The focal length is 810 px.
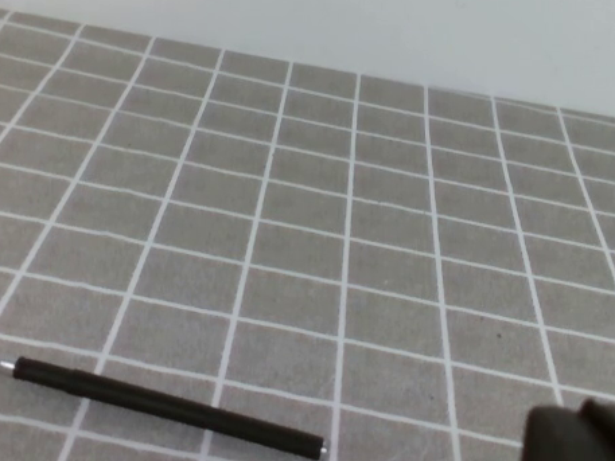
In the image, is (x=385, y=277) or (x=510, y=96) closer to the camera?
(x=385, y=277)

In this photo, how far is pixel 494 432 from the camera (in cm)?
40.1

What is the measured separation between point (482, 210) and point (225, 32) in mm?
247

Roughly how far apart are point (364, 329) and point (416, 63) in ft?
1.01

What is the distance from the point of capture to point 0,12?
617 mm

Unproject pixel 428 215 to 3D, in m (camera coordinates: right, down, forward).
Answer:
(0.079, -0.010, 0.542)

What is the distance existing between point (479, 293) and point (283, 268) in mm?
119

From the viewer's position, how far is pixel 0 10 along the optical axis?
621 mm

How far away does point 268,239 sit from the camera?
479 millimetres

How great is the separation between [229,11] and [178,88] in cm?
8.4

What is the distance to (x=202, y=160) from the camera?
1.732 feet

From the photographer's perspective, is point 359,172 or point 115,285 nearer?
point 115,285

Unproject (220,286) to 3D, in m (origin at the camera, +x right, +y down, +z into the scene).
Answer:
(-0.047, 0.030, 0.436)

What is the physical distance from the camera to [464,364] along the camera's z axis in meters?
0.43

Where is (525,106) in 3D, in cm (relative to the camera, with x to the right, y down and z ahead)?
(18.3, -10.4, 70.7)

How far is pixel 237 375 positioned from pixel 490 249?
8.34 inches

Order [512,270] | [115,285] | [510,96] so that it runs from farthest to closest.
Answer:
[510,96] → [512,270] → [115,285]

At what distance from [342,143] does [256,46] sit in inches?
4.99

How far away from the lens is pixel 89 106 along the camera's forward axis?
54.5 centimetres

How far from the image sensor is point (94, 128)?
52.7cm

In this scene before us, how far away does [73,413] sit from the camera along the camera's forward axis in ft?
1.14

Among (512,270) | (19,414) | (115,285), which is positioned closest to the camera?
(19,414)

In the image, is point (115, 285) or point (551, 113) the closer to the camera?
point (115, 285)
